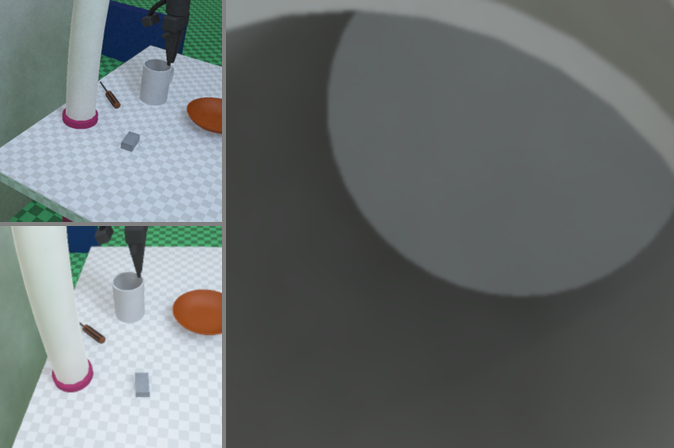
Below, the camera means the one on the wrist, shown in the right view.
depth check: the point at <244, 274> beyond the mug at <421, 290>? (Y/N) N.
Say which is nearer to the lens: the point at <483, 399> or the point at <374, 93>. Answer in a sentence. The point at <483, 399> is nearer the lens.
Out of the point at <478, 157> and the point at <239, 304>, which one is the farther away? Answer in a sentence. The point at <478, 157> is further.
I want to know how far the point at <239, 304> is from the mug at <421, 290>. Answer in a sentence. The distance is about 0.053 meters.
